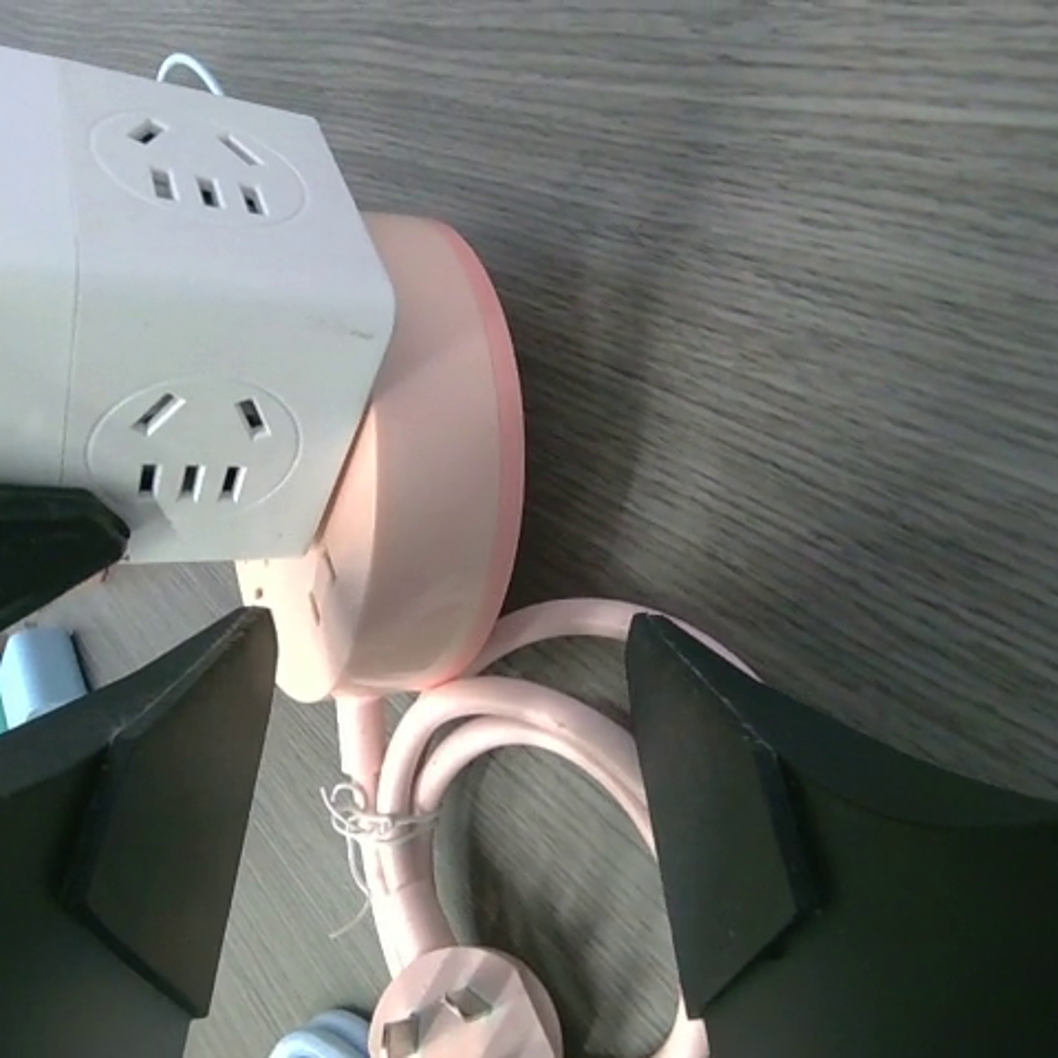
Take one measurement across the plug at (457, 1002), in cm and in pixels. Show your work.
True span ≈ 3.4 cm
Endpoints: (380, 1002), (552, 1002)
Span in pixels = 552 − 380 = 172 px
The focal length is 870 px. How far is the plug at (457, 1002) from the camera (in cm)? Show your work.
Distance from the camera = focal length × true span ÷ span in pixels = 870 × 3.4 ÷ 172 = 17.2 cm
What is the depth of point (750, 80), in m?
0.14
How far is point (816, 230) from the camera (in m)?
0.14
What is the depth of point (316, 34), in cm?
24.3
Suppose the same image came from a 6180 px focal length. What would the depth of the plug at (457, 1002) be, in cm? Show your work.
Distance from the camera = focal length × true span ÷ span in pixels = 6180 × 3.4 ÷ 172 = 122.2 cm
